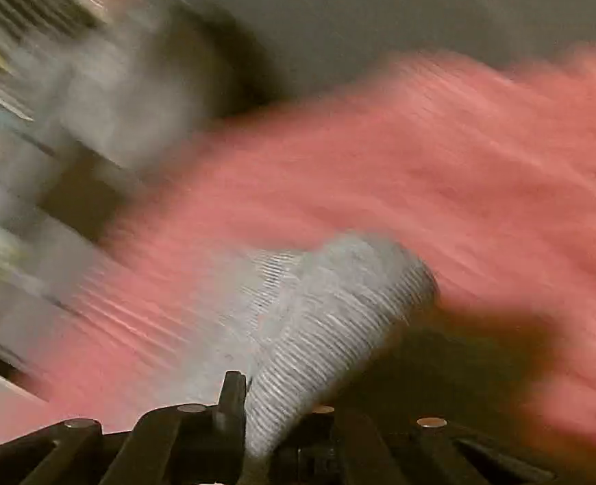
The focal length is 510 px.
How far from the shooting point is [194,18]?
1.291 metres

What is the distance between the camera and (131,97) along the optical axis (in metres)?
1.183

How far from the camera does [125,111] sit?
1.196m

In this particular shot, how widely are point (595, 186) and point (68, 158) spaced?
55.28 inches

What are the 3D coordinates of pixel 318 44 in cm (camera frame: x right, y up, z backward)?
(6.4, 54.5, -133.5)

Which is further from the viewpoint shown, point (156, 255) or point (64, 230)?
point (64, 230)

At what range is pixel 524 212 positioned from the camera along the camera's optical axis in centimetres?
22.7

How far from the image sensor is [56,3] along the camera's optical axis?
60.83 inches

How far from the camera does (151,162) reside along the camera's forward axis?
1.337 meters

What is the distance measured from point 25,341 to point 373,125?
1.304 metres

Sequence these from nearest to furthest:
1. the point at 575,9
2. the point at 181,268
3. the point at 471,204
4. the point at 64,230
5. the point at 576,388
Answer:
the point at 576,388 → the point at 471,204 → the point at 181,268 → the point at 575,9 → the point at 64,230

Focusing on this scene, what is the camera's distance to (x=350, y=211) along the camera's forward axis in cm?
32.6

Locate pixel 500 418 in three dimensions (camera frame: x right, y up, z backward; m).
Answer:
(0.076, -0.064, -0.172)

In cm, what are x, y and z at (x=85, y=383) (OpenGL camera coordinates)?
(-20.4, -13.6, -45.2)

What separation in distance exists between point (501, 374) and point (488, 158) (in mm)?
130

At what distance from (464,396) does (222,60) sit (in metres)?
1.364

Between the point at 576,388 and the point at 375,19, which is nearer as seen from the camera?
the point at 576,388

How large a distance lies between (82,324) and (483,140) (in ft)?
1.560

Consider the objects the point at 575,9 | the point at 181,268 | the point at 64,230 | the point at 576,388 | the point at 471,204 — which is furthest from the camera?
the point at 64,230

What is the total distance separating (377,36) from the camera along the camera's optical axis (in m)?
1.172

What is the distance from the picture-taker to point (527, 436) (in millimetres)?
160

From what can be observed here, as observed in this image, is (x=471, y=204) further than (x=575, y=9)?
No

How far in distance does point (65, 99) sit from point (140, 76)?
308 mm
